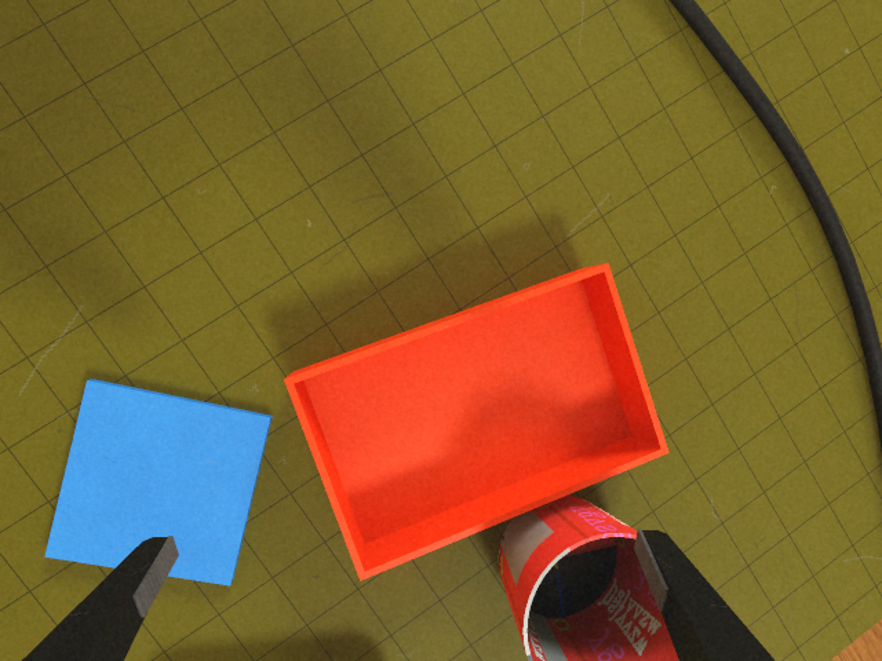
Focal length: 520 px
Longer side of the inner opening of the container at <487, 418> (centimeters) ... 10.7 cm
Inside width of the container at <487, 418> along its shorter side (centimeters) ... 6.4 cm
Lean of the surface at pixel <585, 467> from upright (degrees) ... 0°
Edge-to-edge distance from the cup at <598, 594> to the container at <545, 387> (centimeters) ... 0.6 cm
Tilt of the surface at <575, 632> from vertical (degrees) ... 5°
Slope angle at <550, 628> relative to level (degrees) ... 85°
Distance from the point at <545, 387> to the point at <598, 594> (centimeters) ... 8.2 cm
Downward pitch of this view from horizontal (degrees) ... 82°
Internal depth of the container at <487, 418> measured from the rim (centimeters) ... 2.0 cm
